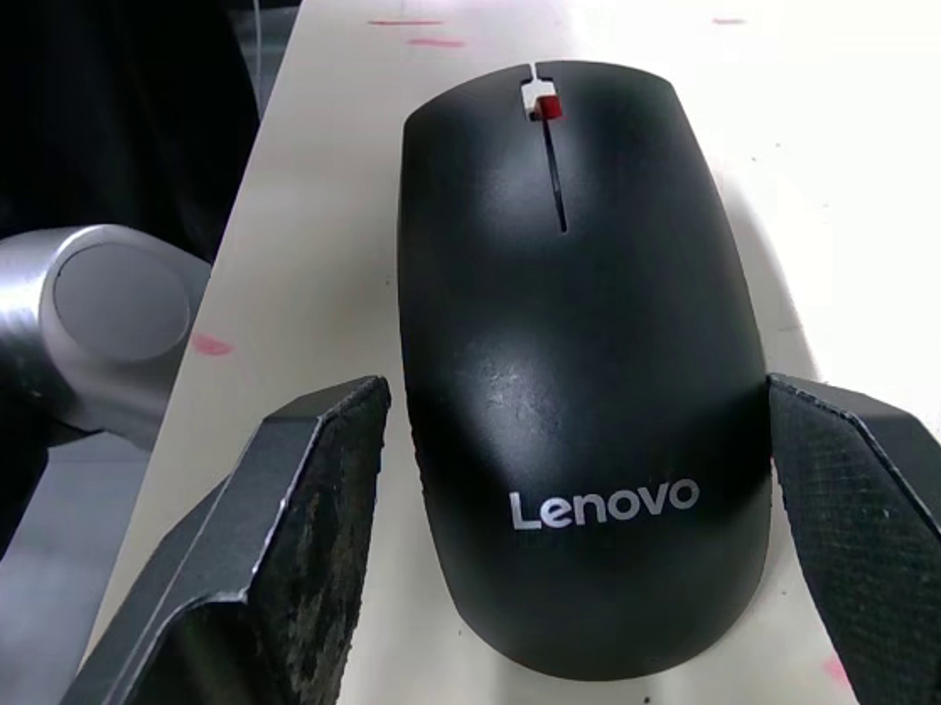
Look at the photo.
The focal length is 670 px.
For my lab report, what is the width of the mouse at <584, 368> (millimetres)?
59 mm.
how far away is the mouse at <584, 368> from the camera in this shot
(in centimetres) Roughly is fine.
10 cm.
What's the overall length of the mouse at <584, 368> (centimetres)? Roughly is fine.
11 cm.
